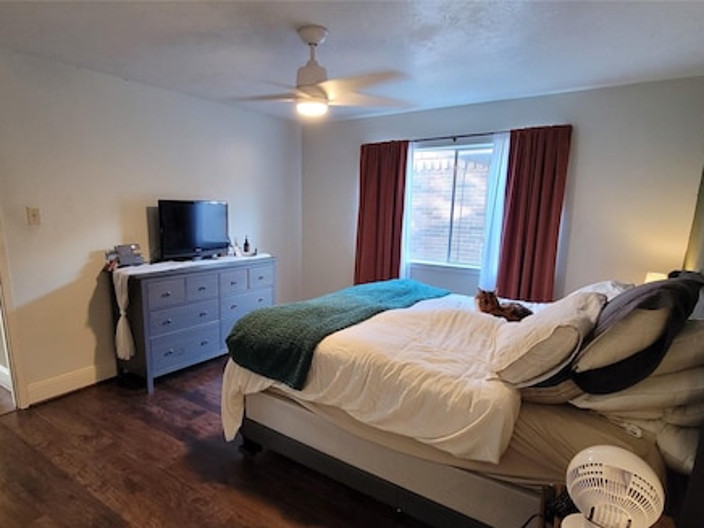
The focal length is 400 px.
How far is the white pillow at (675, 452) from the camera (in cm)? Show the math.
Edge pixels: (680, 427), (680, 473)
True size ~ 15.3 cm
Apparent size = 473 - 427 = 46 px
Depth = focal length * true size / apparent size = 400 * 15.3 / 46 = 133.0 cm
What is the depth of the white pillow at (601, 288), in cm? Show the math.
Edge pixels: (568, 296), (633, 284)
True size ~ 38.5 cm
Apparent size = sqrt((633 - 568)**2 + (296 - 284)**2) = 66 px
Depth = focal length * true size / apparent size = 400 * 38.5 / 66 = 233.3 cm
